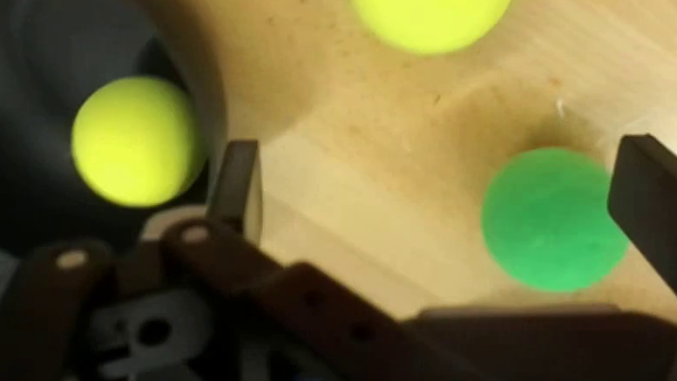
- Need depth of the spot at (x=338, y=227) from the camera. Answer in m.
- 0.332 metres.
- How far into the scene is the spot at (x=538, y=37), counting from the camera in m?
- 0.255 metres.
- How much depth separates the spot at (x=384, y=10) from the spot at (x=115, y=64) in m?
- 0.124 metres.
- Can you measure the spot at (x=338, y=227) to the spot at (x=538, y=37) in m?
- 0.138 metres.
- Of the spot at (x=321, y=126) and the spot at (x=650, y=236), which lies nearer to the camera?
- The spot at (x=650, y=236).
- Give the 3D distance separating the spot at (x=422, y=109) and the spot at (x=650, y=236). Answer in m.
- 0.151 metres.
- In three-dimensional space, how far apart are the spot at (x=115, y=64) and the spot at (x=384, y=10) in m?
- 0.176 metres.
